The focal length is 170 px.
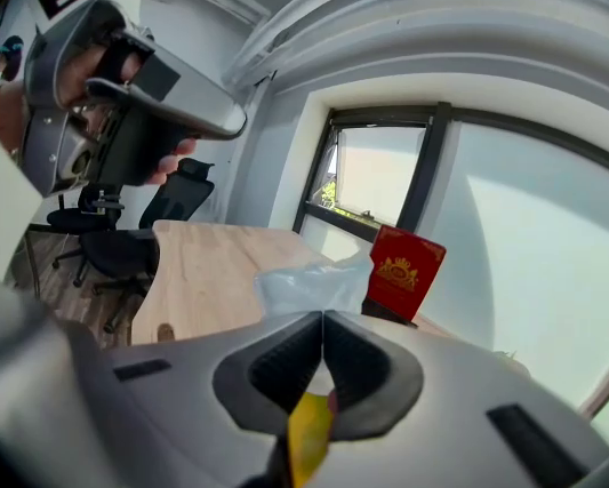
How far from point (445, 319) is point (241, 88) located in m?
2.731

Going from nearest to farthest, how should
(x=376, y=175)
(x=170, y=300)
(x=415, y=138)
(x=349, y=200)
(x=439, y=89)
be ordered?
(x=170, y=300)
(x=439, y=89)
(x=415, y=138)
(x=376, y=175)
(x=349, y=200)

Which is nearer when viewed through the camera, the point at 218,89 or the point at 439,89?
the point at 218,89

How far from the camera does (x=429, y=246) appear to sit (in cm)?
33.5

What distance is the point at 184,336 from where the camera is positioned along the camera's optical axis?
0.272 metres

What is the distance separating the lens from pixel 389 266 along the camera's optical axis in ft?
1.325

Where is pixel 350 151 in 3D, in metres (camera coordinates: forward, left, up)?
(1.318, -0.387, 0.796)

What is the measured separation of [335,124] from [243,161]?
104.6 centimetres

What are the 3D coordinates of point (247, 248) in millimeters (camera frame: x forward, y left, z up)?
(705, 237, -21)

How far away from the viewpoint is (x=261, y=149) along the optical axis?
60.91 inches

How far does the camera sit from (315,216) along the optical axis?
138.0 cm

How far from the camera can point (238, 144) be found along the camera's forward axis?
146.3cm

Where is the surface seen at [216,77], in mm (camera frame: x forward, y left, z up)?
(1280, 1018, 1765)

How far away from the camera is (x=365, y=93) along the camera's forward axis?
2.731 ft

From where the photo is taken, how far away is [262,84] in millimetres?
1266

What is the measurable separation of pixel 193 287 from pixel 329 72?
1.515 m

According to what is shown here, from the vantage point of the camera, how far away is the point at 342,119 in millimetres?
1139

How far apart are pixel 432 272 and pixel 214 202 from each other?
2080 mm

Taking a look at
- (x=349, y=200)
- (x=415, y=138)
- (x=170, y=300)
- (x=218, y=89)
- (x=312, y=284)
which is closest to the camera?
(x=218, y=89)

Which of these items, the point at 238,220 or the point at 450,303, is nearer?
the point at 450,303

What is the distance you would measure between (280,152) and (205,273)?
45.64 inches

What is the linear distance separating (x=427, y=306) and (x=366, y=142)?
1268mm

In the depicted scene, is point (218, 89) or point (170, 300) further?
point (170, 300)
